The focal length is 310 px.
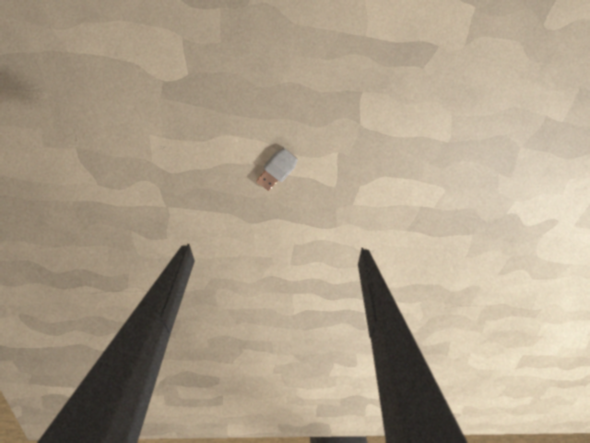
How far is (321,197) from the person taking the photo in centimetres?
25.0

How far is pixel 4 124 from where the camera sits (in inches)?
8.11

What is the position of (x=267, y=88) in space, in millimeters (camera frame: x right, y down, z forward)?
(-18, -89, 207)

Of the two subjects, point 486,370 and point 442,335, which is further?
point 486,370

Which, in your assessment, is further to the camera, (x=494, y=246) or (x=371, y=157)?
(x=494, y=246)

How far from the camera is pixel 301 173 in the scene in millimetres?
238

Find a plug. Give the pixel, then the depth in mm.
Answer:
(277, 168), 227 mm

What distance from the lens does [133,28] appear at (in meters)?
0.185

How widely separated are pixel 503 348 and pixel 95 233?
0.442 meters

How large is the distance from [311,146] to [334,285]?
5.40 inches

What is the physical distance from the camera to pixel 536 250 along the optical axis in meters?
0.293

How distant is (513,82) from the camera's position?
21.6 cm

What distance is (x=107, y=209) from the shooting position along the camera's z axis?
0.792ft

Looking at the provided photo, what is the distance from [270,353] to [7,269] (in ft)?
0.820

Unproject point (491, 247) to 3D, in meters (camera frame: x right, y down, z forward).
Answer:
(0.182, 0.024, 0.287)

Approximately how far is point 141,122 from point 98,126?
29mm

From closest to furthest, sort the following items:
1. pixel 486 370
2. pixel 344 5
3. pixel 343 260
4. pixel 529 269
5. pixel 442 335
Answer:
1. pixel 344 5
2. pixel 343 260
3. pixel 529 269
4. pixel 442 335
5. pixel 486 370

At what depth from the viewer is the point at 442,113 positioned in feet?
0.732
